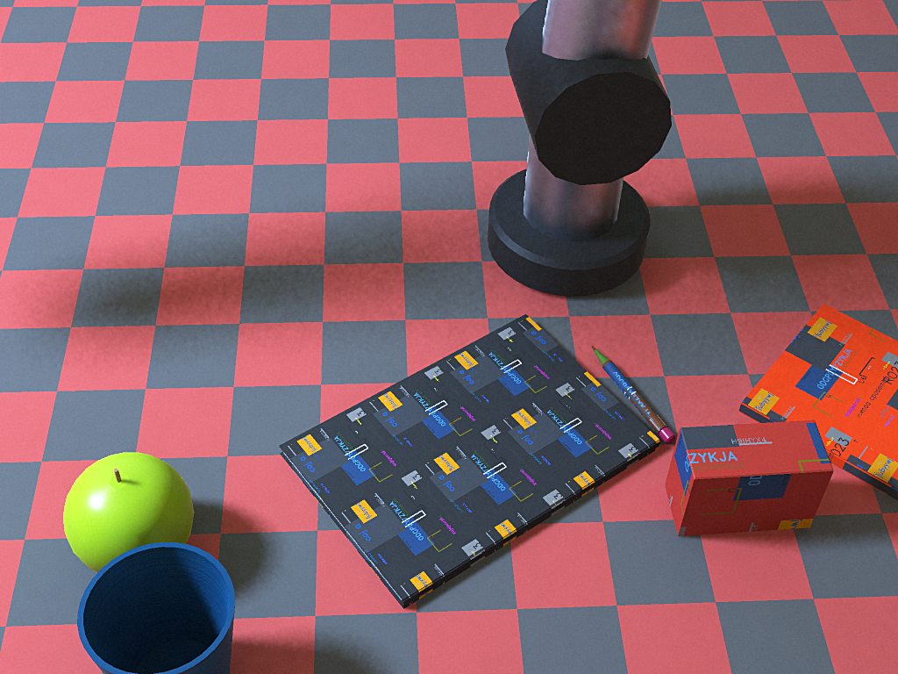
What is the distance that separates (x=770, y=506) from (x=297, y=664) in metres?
0.299

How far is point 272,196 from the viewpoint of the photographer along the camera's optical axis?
971mm

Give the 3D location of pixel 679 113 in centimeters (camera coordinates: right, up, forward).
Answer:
(20.0, 19.4, 105.7)

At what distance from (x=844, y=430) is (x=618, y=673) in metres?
0.239

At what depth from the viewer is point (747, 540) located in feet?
2.492

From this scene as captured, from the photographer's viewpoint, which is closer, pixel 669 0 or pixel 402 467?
pixel 402 467

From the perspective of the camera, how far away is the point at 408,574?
727 mm

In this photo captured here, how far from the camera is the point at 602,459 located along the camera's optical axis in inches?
31.04

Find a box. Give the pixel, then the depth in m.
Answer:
(747,477), 0.720 m

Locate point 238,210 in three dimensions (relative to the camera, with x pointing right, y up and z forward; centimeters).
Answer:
(-16.5, 10.0, 95.9)

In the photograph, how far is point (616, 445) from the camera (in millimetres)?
797

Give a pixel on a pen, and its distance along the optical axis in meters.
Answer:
[636, 398], 0.826 meters

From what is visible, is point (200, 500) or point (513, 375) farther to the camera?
point (513, 375)

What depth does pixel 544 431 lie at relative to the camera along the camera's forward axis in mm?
803

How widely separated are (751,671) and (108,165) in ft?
2.075

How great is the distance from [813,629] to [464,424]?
0.822ft

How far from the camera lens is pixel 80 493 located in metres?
0.696

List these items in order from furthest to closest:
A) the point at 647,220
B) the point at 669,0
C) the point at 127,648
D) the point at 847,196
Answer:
the point at 669,0
the point at 847,196
the point at 647,220
the point at 127,648

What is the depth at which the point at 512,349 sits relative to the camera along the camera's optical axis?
2.795 feet
